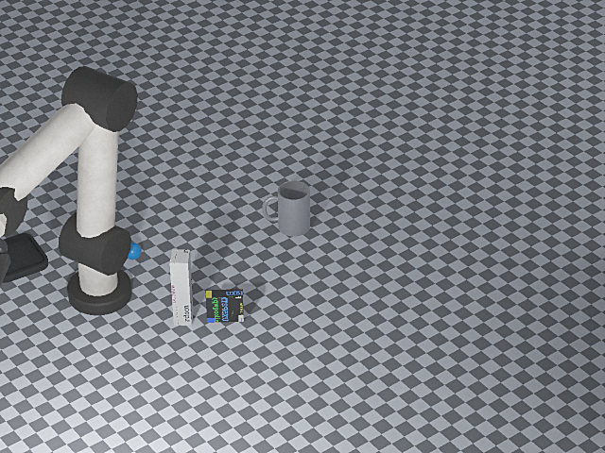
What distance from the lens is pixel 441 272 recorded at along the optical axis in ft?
12.66

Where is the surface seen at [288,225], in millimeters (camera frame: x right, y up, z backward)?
(-32, 3, -3945)

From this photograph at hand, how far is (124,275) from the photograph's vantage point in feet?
12.47

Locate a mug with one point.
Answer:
[291, 208]

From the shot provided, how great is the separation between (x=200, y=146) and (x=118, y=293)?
0.62m

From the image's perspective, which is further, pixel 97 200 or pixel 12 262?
pixel 12 262

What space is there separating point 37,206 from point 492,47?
1.34 meters

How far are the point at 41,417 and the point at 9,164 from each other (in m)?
0.53

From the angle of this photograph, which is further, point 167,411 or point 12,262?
point 12,262

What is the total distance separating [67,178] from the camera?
414.2cm

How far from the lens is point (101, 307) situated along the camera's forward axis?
3728 millimetres

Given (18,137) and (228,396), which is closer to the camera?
(228,396)

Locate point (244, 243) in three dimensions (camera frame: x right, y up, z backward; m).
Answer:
(-0.135, -0.041, -3.942)

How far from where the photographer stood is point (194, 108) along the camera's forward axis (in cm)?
437.8

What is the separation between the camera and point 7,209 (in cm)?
351.3

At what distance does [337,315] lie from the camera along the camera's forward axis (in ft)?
12.29

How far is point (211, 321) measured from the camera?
12.220ft

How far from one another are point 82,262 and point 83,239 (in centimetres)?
5.8
